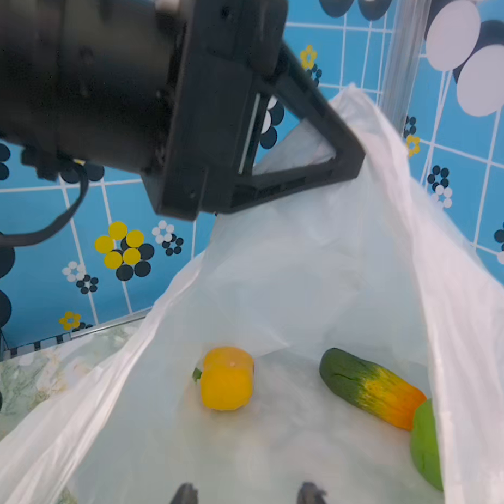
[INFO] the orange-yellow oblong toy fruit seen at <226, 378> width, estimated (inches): 2.4
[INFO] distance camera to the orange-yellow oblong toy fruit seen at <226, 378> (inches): 15.5
